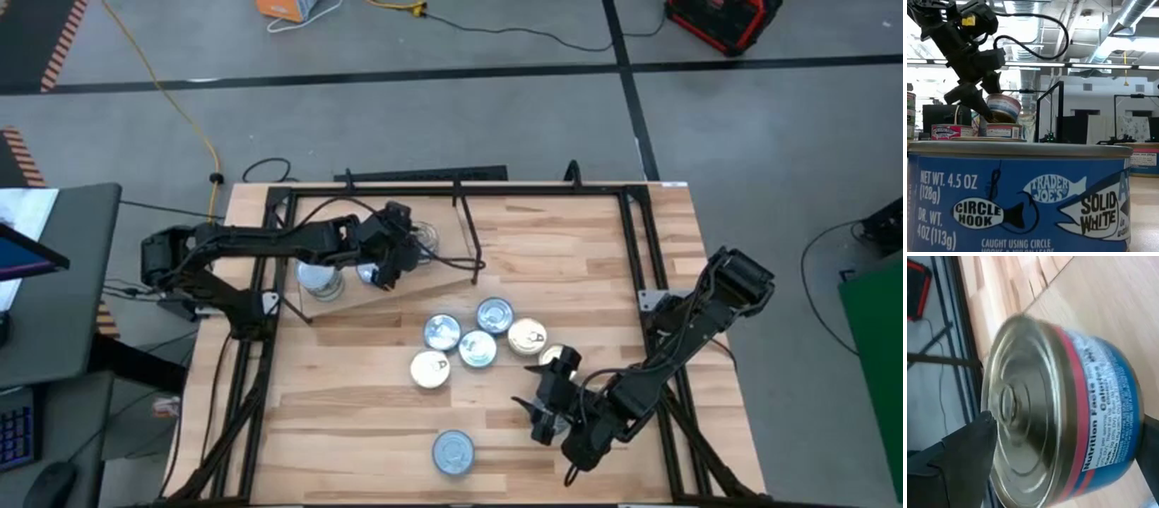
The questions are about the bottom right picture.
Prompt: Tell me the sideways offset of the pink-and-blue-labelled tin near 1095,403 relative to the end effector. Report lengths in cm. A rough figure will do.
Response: That's 1 centimetre right.

